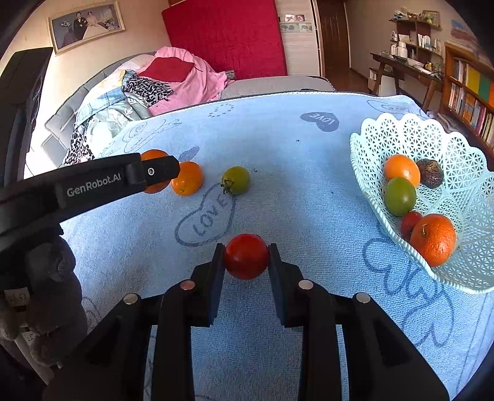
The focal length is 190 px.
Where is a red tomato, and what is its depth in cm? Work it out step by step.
Pixel: (246, 256)
Endpoints: (246, 233), (246, 280)
Span in pixels = 280 - 233 = 47 px
True span ≈ 2.9 cm
Distance = focal length * true span / span in pixels = 190 * 2.9 / 47 = 11.7 cm
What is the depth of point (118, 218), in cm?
20.8
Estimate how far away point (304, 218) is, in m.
0.16
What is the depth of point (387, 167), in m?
0.15
